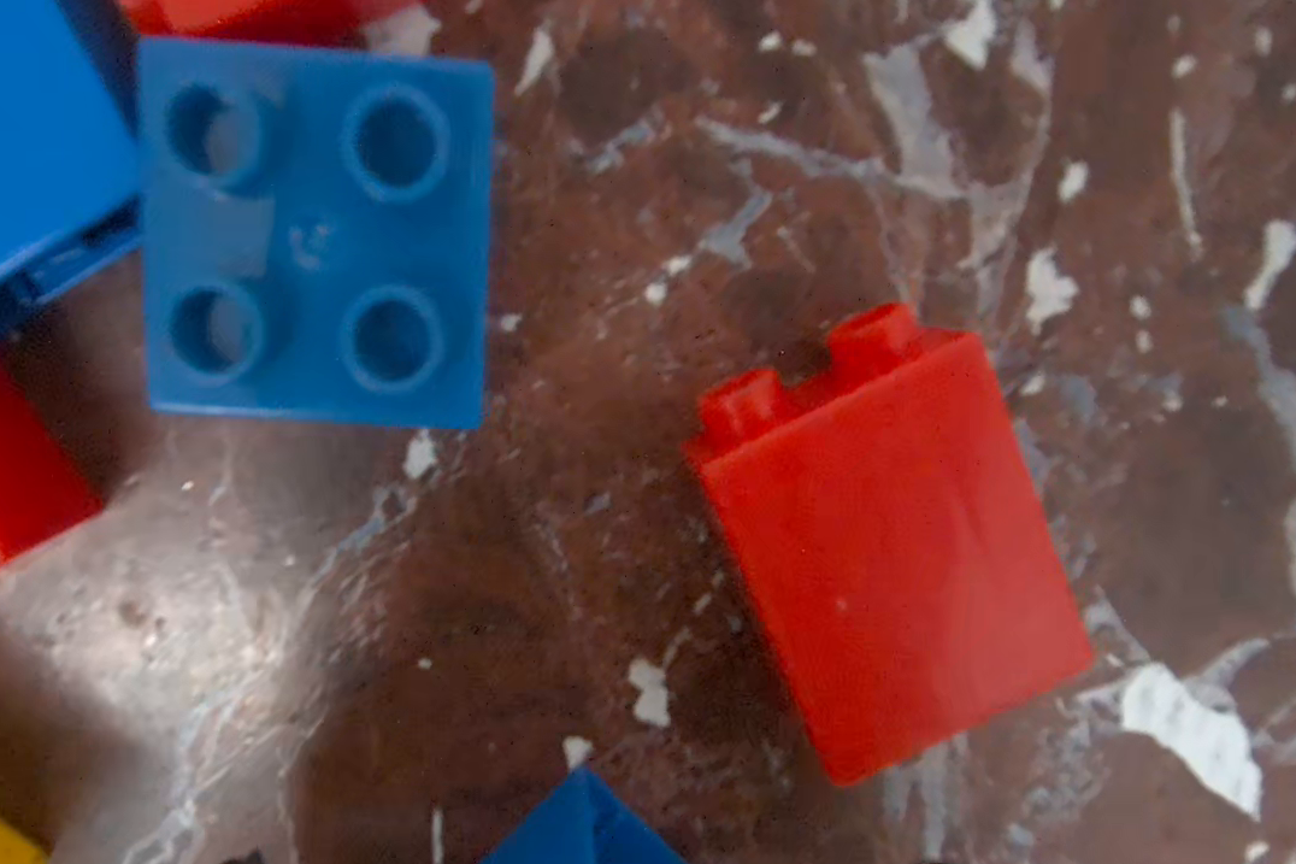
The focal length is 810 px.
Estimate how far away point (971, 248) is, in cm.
9.8
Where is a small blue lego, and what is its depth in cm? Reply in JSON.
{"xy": [318, 160], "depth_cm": 7.4}
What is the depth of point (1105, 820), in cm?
11.1
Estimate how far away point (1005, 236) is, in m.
0.10
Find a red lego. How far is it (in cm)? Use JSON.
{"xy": [864, 476], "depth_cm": 8.6}
